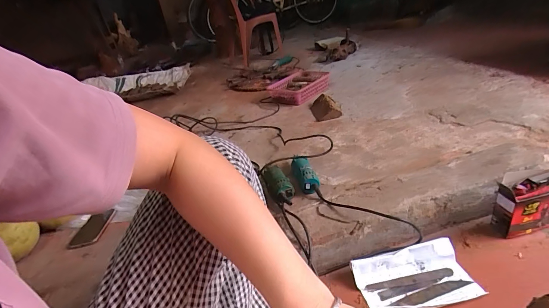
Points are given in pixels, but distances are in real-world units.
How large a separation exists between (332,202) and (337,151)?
1.123 ft

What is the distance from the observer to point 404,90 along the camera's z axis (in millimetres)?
1558

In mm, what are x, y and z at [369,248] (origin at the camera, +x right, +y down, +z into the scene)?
(217, 215, 671)

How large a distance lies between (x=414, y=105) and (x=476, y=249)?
86.1 cm

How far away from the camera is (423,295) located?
579 mm

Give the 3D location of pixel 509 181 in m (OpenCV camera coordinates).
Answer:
(0.520, 0.061, 0.653)

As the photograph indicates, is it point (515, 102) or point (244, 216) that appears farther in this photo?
point (515, 102)

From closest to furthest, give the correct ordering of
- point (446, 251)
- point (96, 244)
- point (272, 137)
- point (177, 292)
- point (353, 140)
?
1. point (177, 292)
2. point (446, 251)
3. point (96, 244)
4. point (353, 140)
5. point (272, 137)

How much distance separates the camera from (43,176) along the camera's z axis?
0.619ft

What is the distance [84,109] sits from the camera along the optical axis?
219mm

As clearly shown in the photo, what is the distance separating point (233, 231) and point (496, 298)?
0.562 meters

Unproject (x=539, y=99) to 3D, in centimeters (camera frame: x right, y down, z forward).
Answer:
(116.2, -24.0, 129.5)

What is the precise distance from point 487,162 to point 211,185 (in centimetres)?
78.3

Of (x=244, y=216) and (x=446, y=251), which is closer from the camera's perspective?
(x=244, y=216)

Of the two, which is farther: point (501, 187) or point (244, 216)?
point (501, 187)

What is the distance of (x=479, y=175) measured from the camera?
714 mm

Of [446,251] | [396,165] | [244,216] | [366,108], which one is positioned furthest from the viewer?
[366,108]

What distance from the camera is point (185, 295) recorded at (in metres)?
0.317

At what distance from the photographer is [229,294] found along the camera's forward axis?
371 millimetres

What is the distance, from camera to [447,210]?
0.700m

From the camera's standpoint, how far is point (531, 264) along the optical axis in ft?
1.954

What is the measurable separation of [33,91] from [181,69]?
2148mm

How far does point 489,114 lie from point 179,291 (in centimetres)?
130.7
